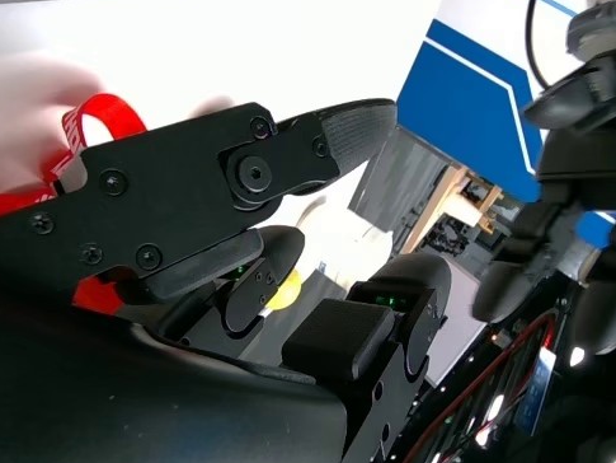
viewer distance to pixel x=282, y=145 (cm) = 9.8
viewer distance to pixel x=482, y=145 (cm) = 116.8
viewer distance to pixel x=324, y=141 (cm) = 10.5
